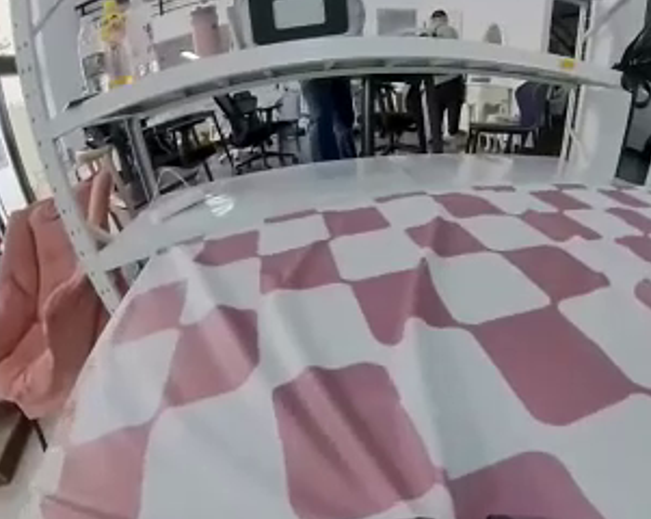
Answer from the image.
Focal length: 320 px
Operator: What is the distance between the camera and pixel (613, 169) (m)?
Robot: 1.40 m
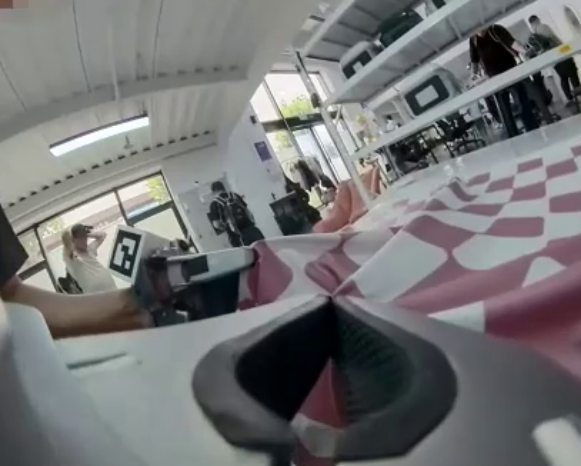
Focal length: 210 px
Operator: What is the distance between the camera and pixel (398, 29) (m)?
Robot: 0.85 m
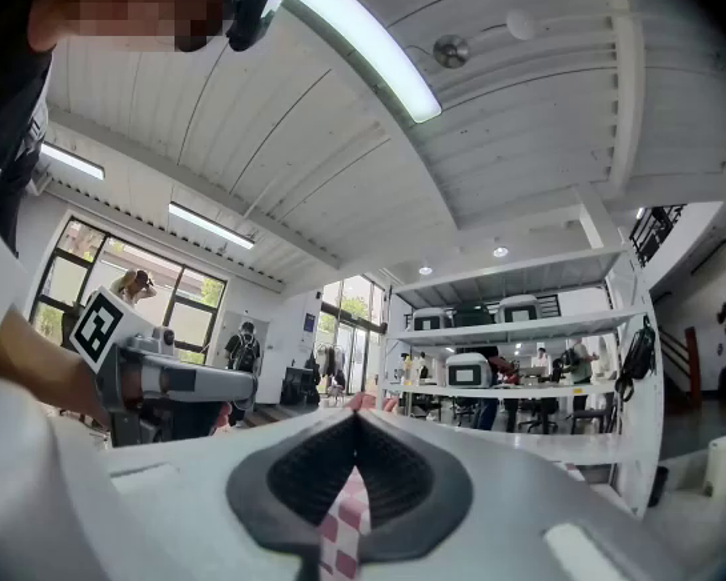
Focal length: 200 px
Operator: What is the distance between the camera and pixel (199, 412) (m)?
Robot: 0.14 m
